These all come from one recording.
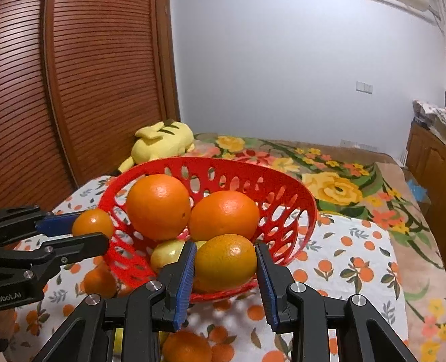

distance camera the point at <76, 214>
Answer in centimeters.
15 centimeters
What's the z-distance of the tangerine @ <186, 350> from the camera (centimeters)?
13 centimeters
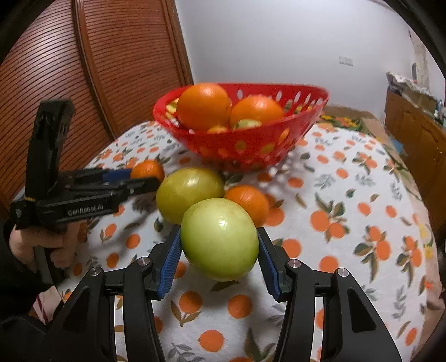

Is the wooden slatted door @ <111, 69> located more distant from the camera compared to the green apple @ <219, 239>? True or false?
true
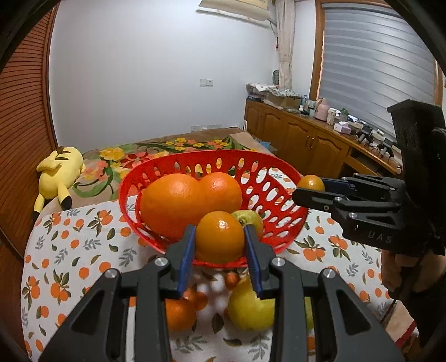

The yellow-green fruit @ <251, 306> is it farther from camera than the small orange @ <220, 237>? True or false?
true
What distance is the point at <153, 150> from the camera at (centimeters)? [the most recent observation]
113 centimeters
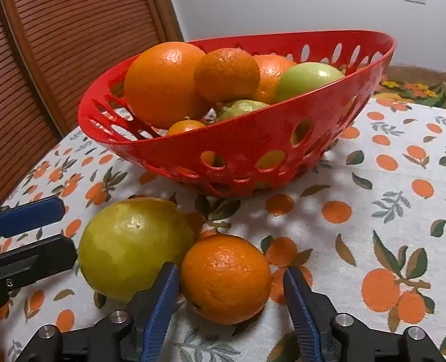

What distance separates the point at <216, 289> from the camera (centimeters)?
10 centimeters
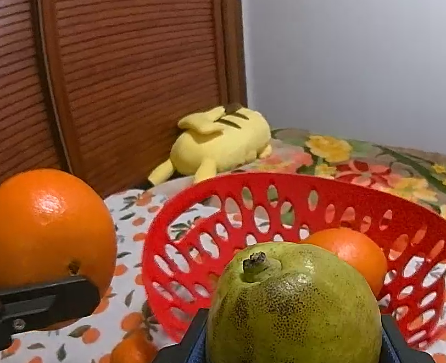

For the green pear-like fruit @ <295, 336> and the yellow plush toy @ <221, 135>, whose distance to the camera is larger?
the yellow plush toy
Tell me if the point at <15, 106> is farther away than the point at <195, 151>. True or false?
false
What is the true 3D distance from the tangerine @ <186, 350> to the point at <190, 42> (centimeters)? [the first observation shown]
238 centimeters
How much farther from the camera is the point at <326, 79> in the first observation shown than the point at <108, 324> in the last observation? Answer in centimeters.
128 centimeters
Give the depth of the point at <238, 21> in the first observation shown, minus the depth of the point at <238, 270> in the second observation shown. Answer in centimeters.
148 centimeters
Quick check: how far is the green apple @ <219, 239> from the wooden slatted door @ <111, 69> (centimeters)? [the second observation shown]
99 centimeters
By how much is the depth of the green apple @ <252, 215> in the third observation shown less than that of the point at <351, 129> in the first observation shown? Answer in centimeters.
151 centimeters
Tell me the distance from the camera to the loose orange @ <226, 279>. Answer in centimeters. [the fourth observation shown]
10 centimeters
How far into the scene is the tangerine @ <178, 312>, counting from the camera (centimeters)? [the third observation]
13 centimeters
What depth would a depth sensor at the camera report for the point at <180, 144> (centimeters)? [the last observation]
108 centimeters
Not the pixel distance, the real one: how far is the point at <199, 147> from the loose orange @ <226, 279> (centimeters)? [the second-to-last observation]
6 centimeters
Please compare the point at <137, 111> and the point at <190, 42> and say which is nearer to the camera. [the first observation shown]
the point at <137, 111>
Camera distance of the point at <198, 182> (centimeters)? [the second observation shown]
15 centimeters
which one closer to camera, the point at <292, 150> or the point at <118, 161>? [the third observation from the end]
the point at <118, 161>
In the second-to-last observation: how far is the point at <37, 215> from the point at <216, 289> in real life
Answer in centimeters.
13 centimeters
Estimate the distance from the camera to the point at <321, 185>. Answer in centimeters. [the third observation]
16 centimeters
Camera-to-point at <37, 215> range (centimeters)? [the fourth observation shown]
14 centimeters
